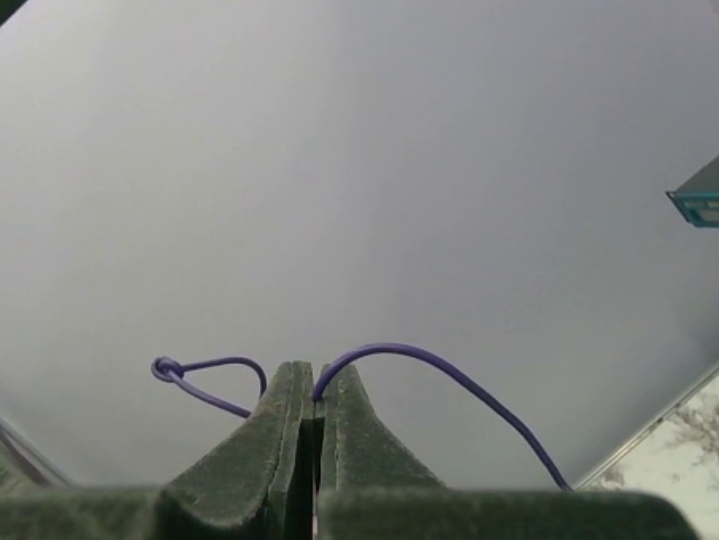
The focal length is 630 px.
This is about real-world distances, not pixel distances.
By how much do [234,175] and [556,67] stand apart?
0.431 metres

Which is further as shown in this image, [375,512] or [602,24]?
[602,24]

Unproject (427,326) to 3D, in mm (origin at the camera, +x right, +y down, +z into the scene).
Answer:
(91, 76, 836)

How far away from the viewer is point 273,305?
809 mm

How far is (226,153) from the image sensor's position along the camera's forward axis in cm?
77.5

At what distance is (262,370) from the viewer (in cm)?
81.1

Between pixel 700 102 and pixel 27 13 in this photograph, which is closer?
pixel 27 13

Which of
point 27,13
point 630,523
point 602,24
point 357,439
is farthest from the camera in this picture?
point 602,24

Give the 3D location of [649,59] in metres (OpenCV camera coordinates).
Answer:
(0.374, -0.271, 0.814)

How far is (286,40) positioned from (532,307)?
0.469 metres

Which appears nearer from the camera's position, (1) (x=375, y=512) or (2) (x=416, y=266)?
(1) (x=375, y=512)

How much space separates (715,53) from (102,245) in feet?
2.709

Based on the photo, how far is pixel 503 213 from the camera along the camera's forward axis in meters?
0.824

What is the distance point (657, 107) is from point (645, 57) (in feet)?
0.214

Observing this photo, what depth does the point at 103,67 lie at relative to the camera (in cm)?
74.5

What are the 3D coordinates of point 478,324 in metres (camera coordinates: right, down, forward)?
(0.160, 0.074, 0.843)

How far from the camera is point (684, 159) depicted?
83.8 cm

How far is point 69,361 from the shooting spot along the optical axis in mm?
790

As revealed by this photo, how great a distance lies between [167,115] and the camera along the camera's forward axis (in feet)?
2.495

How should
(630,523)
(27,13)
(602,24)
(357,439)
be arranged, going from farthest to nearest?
(602,24) > (27,13) > (357,439) > (630,523)

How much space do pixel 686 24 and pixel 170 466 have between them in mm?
891

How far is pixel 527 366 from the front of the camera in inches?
33.80

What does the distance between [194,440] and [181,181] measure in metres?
0.342
